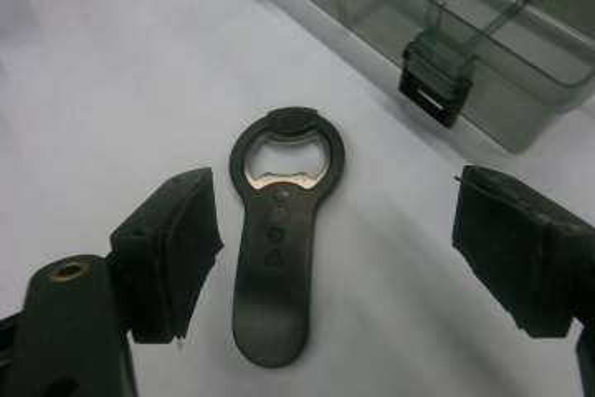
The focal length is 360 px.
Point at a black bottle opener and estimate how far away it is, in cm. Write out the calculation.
Location: (283, 227)
Endpoints: (287, 108), (287, 363)
Apparent size = 363 − 108 = 255 px
True size ≈ 10.0 cm
Distance = focal length × true size / apparent size = 360 × 10.0 / 255 = 14.1 cm
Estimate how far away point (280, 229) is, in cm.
13.1
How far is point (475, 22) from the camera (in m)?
0.163
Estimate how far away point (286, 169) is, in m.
0.150
